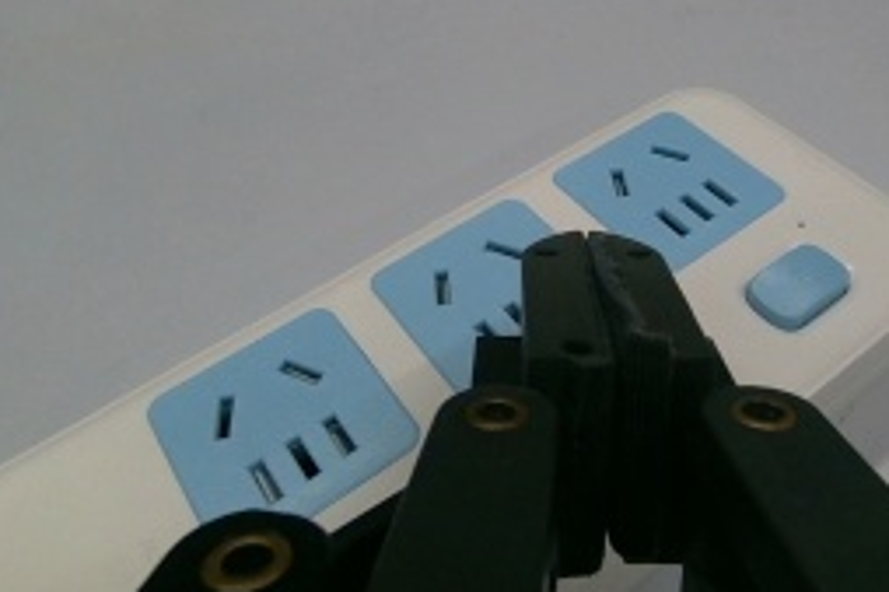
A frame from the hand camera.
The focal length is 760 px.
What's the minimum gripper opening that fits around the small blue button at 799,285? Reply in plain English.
To grasp the small blue button at 799,285, the gripper must open about 12 millimetres.
